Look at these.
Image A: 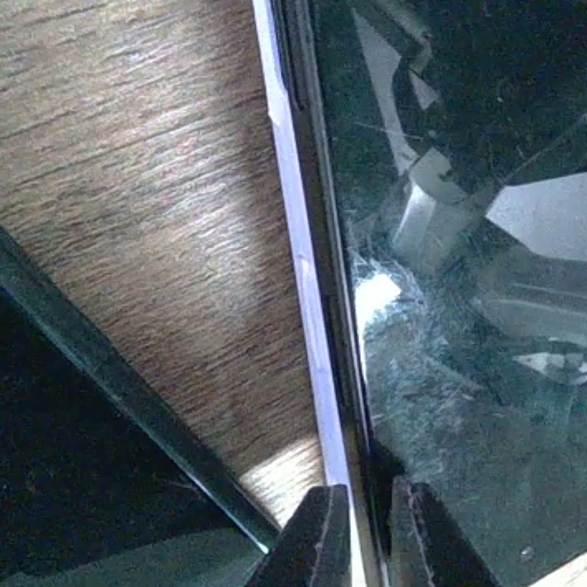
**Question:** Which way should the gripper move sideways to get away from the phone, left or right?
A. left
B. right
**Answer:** A

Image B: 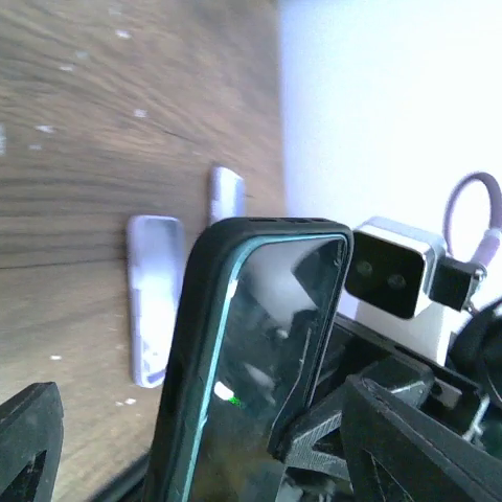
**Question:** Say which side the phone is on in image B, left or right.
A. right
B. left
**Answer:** B

